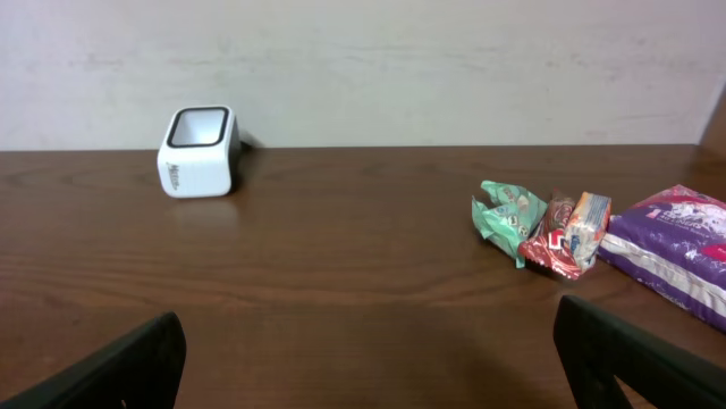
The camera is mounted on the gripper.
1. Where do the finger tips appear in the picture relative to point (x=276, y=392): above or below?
above
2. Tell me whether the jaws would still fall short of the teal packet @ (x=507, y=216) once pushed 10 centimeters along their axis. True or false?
true
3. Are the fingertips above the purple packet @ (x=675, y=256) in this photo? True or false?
false
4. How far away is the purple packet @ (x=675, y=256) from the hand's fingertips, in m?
approx. 0.331 meters
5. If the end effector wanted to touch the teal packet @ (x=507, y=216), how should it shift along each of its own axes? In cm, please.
right by 14.4 centimeters, down by 9.1 centimeters, forward by 25.3 centimeters
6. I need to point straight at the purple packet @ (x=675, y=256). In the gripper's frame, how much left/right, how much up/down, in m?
right by 0.259 meters, down by 0.093 meters
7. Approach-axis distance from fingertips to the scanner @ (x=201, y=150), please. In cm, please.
approx. 36.3 centimeters
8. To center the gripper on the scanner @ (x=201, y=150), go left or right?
left
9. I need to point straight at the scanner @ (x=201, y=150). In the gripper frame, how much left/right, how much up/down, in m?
left by 0.197 meters, down by 0.057 meters
